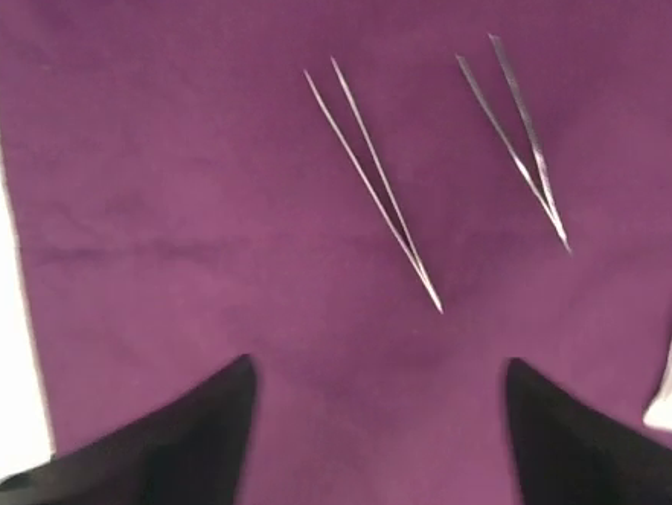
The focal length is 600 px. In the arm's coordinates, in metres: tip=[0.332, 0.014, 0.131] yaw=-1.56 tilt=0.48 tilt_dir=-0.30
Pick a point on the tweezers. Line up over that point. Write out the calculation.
Tweezers: at (401, 234)
Going straight down, the gripper lands at: (338, 230)
Gap right in the image: about 0.027 m
Gap up in the image: about -0.003 m
Image right, in the arm's axes = (cos(yaw), sin(yaw)) = (cos(-1.56), sin(-1.56)) = (0.011, -1.000)
Image up, in the arm's axes = (-sin(yaw), cos(yaw)) = (1.000, 0.011)
Move = gap right * image right + gap up * image up = 0.027 * (0.011, -1.000) + (-0.003) * (1.000, 0.011) = (-0.003, -0.027) m
Target = tip + move = (0.332, 0.014) + (-0.003, -0.027) = (0.329, -0.013) m
Distance to move = sqrt((-0.003)^2 + (-0.027)^2) = 0.027 m
Lined up already (within 0.02 m)? 0.027 >= 0.02, so no
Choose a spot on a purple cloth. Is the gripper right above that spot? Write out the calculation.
Purple cloth: at (198, 223)
Going straight down, the gripper lands at: (338, 230)
Gap right in the image: about -0.058 m
Gap up in the image: about 0.006 m
Image right, in the arm's axes = (cos(yaw), sin(yaw)) = (cos(-1.56), sin(-1.56)) = (0.011, -1.000)
Image up, in the arm's axes = (-sin(yaw), cos(yaw)) = (1.000, 0.011)
Move = gap right * image right + gap up * image up = -0.058 * (0.011, -1.000) + 0.006 * (1.000, 0.011) = (0.005, 0.058) m
Target = tip + move = (0.332, 0.014) + (0.005, 0.058) = (0.337, 0.072) m
Distance to move = sqrt(0.005^2 + 0.058^2) = 0.058 m
Lined up (within 0.02 m)? 0.058 >= 0.02, so no
